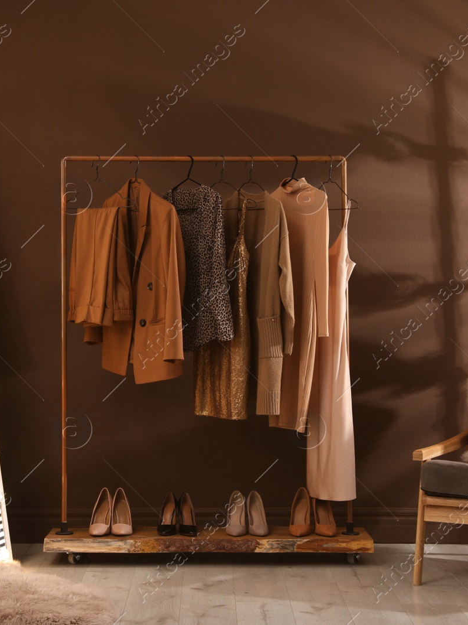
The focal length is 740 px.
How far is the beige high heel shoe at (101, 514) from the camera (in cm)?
314.6
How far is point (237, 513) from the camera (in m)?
3.12
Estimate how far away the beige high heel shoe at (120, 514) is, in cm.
313.7
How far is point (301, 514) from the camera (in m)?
3.12
